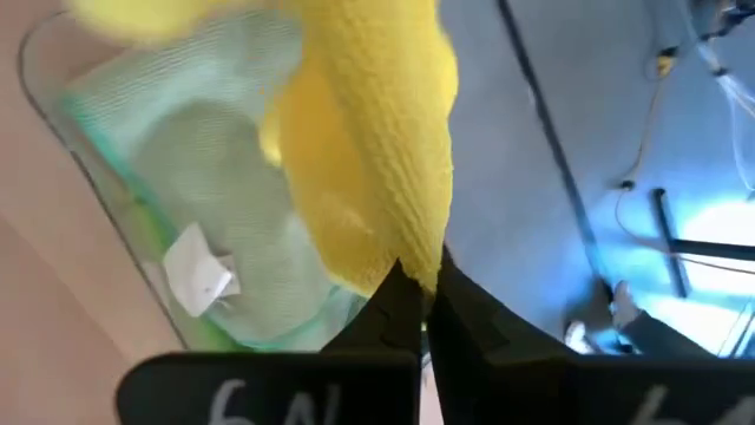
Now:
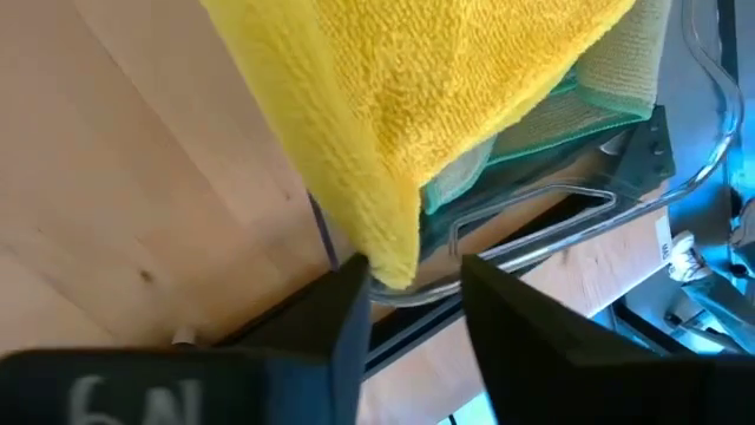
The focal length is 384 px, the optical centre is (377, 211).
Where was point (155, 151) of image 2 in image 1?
[94, 345]
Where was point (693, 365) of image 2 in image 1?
on the gripper
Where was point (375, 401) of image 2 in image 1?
out of view
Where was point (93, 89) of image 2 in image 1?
[50, 307]
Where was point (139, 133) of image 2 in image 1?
[83, 334]
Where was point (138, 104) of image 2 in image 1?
[85, 313]
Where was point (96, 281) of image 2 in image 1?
out of view
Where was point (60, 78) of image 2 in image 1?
[25, 303]
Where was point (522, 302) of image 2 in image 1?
on the gripper
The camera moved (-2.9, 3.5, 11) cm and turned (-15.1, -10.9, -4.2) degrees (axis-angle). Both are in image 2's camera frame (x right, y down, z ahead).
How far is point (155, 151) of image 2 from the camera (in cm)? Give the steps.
Same point in image 1: (94, 345)
Lens distortion: small
Without the rotation = (94, 345) rotated by (15.1, 10.9, 4.2) degrees = (199, 215)
Parallax in y = 215 - 151 = 64 px
Pixels from centre = 215 - 211 = 4 px
Depth = (focal length * move down - pixels from centre * move ahead) / parallax = (384 * 3.5 - 4 * 11) / 64 = (1344 - 44) / 64 = 1300 / 64 = 20.3 cm
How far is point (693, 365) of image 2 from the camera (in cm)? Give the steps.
Same point in image 1: it moves with the camera, so can't triangulate
Estimated depth ~ 3.7 cm
